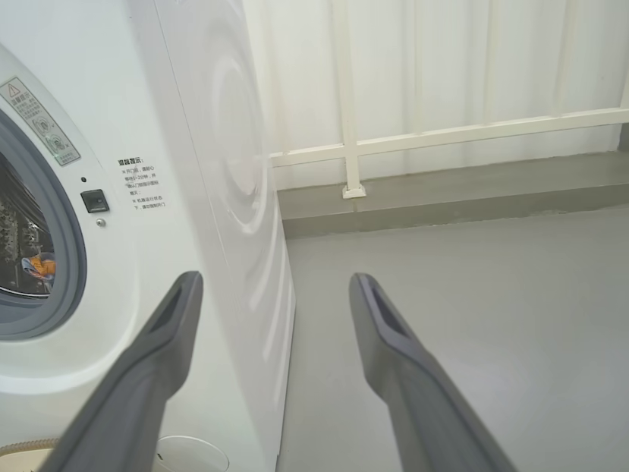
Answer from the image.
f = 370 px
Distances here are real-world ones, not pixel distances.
The distance of the point at 535,111 from the point at 339,176 is about 0.6 meters.
Taking depth into account, the point at 278,74 and the point at 152,186 are 1.0 meters apart.
From where the picture was taken, the point at 278,74 is about 1.2 meters away.
The point at 152,186 has a depth from the camera of 0.3 meters.
Looking through the camera, the point at 339,176 is about 1.4 meters away.
The extra depth of the point at 432,114 over the point at 127,227 is 0.9 meters.
Relative to the camera, the point at 535,111 is deeper than the point at 212,243 by 0.9 meters.
